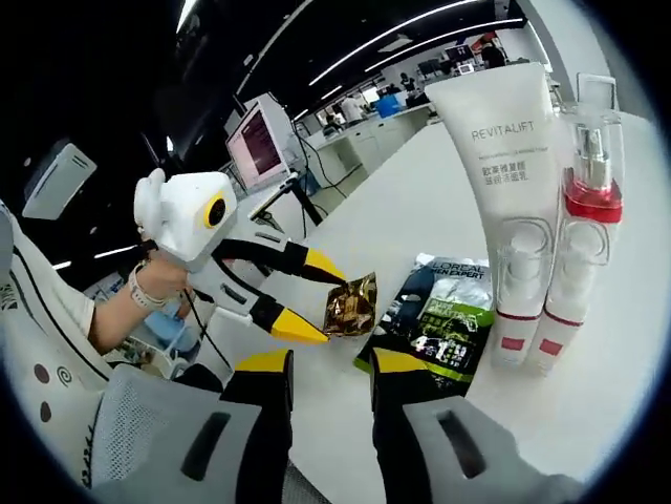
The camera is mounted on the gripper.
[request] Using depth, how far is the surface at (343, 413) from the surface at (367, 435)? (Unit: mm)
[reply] 35 millimetres.
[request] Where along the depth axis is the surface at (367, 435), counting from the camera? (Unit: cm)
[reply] 13.5 centimetres.
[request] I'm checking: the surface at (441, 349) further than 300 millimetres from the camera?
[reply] No.
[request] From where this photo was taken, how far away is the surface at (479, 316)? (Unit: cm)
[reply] 16.2 centimetres.
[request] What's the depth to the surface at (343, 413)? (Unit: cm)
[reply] 16.4 centimetres.
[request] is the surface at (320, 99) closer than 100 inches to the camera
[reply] No.
